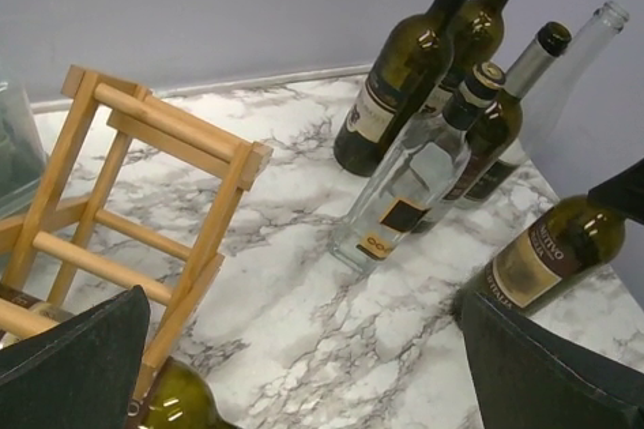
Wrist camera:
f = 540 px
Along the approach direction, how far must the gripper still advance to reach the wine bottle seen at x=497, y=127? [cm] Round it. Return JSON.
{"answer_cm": 35}
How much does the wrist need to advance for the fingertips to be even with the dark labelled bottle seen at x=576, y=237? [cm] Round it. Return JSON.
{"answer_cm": 23}
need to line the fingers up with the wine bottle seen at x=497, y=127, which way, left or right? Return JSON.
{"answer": "right"}
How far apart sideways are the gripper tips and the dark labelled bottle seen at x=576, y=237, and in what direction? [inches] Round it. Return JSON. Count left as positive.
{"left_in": -9}
